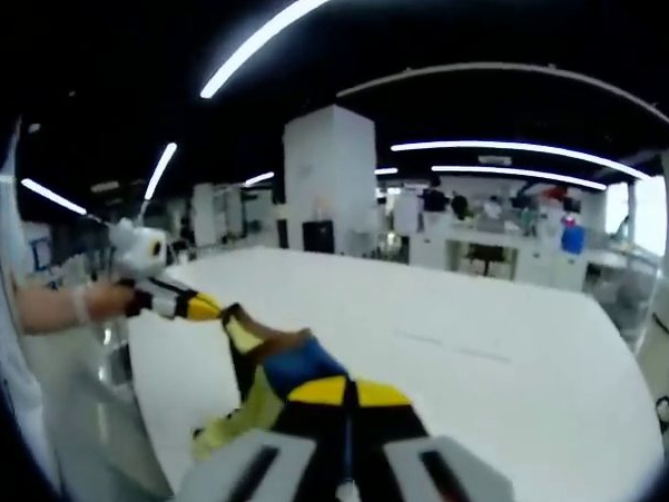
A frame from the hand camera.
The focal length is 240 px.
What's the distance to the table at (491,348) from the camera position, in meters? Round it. Looks like 0.41 m.
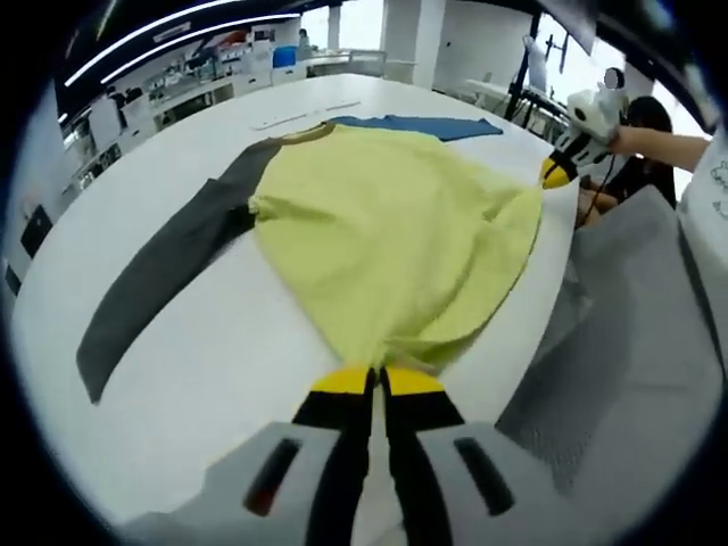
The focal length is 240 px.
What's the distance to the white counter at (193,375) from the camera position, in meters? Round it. Looks like 0.13 m.
